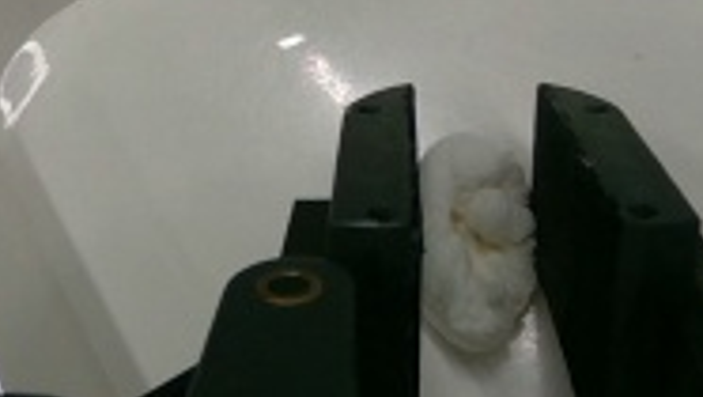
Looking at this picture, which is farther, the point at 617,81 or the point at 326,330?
the point at 617,81

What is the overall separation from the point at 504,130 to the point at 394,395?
0.170 ft

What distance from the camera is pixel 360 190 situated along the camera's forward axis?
0.257 ft

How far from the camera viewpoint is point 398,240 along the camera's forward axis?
0.073 meters

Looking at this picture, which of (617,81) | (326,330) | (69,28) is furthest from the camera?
(69,28)

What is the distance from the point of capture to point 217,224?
0.120 m

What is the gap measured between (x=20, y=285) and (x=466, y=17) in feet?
0.251

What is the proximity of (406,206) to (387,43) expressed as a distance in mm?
60

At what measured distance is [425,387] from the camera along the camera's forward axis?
0.103 metres

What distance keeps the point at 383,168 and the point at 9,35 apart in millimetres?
85

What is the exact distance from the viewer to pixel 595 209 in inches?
2.98

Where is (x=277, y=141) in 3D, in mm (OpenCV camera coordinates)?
(-11, -9, 124)

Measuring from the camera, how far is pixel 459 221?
0.307 ft

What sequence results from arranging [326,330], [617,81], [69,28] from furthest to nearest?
1. [69,28]
2. [617,81]
3. [326,330]

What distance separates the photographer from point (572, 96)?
9.0cm

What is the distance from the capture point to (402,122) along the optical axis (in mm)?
89

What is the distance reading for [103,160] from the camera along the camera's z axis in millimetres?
127

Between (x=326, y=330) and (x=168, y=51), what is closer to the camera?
(x=326, y=330)

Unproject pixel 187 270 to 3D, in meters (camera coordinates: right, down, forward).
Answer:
(-0.023, 0.010, 0.117)

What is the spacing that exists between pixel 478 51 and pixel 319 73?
25mm

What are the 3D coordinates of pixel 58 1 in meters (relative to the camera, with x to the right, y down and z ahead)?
(-0.050, -0.034, 0.140)

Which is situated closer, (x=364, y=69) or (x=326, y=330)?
(x=326, y=330)

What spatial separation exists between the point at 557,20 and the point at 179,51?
6.1cm
